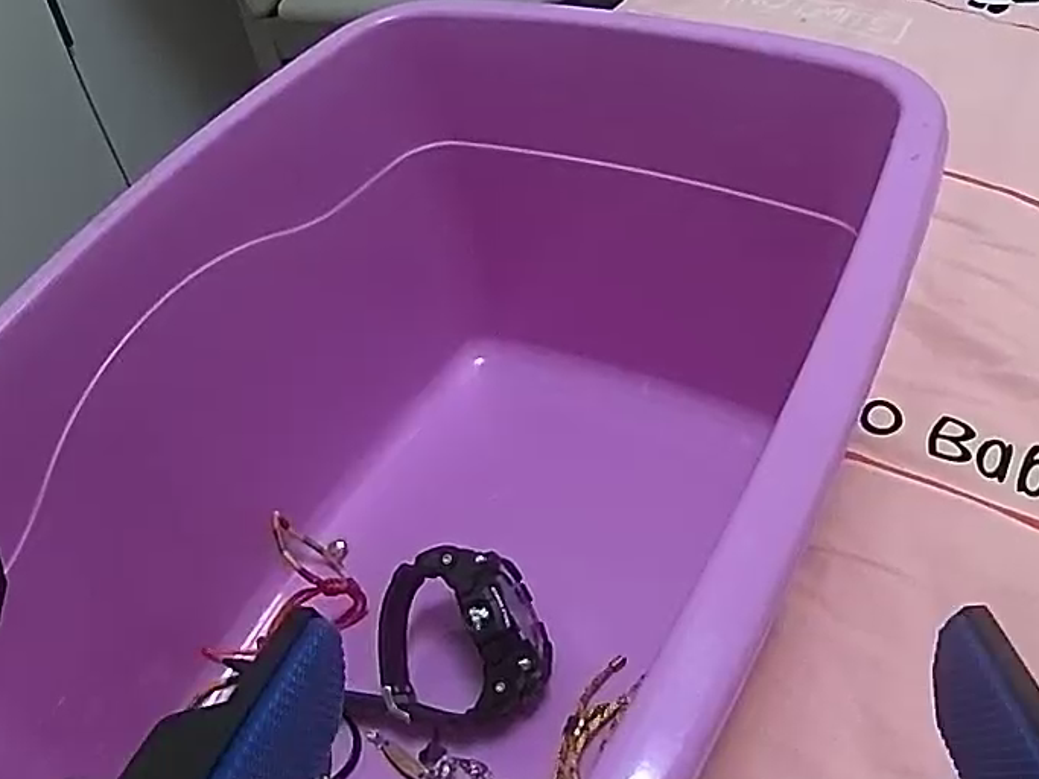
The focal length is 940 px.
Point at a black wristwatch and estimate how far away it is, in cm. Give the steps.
Position in the image: (486, 583)
Endpoints: (465, 548), (465, 729)
Span in the image = 729 - 548 = 181 px
Physical span ~ 6.8 cm
Distance = focal length * physical span / span in the image = 940 * 6.8 / 181 = 35.3 cm
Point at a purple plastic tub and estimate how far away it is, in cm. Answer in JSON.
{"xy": [545, 288], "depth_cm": 38.8}
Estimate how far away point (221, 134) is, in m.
0.30
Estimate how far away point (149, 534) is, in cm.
30.6
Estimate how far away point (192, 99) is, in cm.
114.4
